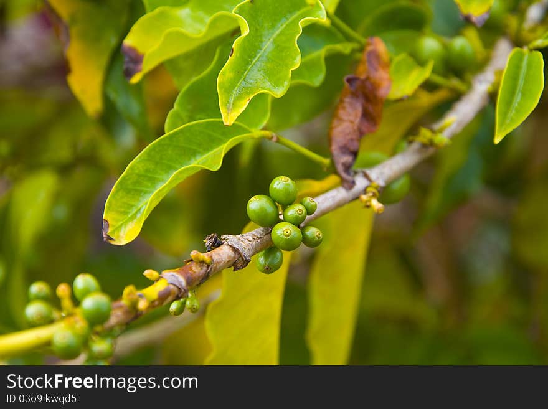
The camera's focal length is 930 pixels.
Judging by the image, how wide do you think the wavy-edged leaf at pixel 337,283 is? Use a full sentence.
The real-world width of the wavy-edged leaf at pixel 337,283 is close to 1.0 inches.
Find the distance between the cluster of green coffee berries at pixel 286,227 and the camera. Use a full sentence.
The z-distance from the camera to the cluster of green coffee berries at pixel 286,227 is 11.6 inches.
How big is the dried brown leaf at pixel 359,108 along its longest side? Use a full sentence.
The longest visible dimension of the dried brown leaf at pixel 359,108 is 2.2 inches.
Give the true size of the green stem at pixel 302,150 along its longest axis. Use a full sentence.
The span of the green stem at pixel 302,150 along its longest direction is 1.0 inches.
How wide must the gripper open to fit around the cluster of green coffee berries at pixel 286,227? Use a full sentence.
The cluster of green coffee berries at pixel 286,227 is approximately 1.2 inches in width.
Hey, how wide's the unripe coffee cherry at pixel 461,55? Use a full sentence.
The real-world width of the unripe coffee cherry at pixel 461,55 is close to 0.5 inches.
